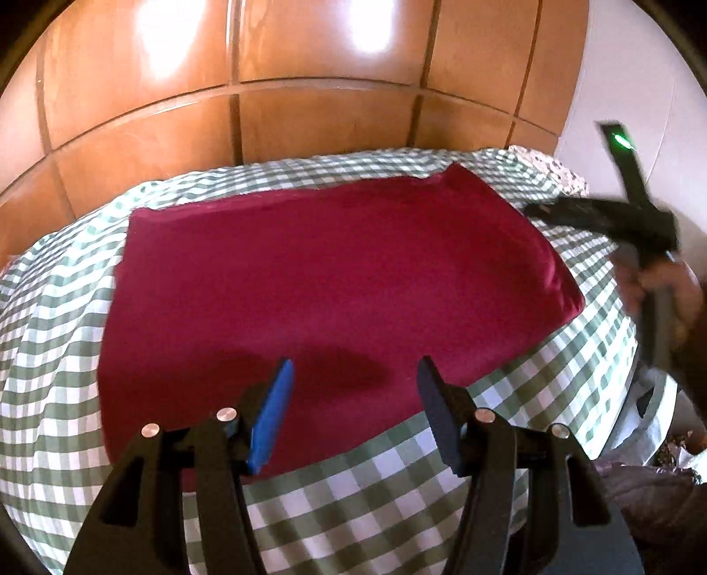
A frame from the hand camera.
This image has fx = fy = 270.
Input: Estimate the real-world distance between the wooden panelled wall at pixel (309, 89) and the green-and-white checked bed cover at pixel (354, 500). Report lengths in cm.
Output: Somewhere around 58 cm.
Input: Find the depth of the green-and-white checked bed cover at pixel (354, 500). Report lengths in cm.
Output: It's about 12 cm away.
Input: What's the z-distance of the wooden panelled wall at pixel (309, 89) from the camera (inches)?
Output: Estimated at 16 in.
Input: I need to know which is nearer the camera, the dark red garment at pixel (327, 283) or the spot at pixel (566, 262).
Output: That's the dark red garment at pixel (327, 283).
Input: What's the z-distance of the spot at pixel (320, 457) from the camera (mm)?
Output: Its depth is about 124 mm.
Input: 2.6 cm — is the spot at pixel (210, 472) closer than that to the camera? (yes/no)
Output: no
